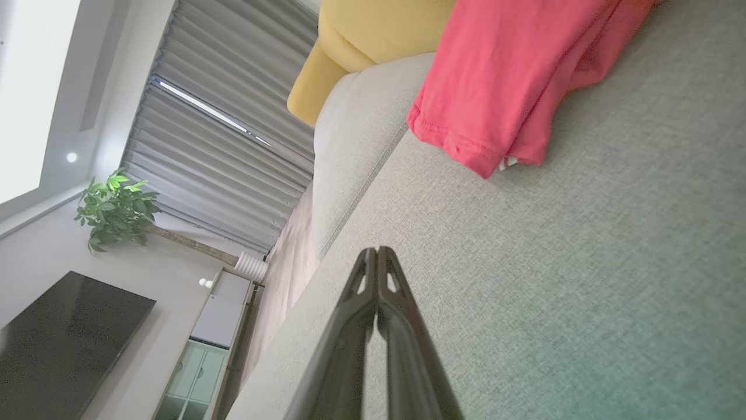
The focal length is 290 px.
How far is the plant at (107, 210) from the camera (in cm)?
281.4
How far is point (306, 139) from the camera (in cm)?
357.8
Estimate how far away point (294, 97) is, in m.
2.552
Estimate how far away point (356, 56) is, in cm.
153.3
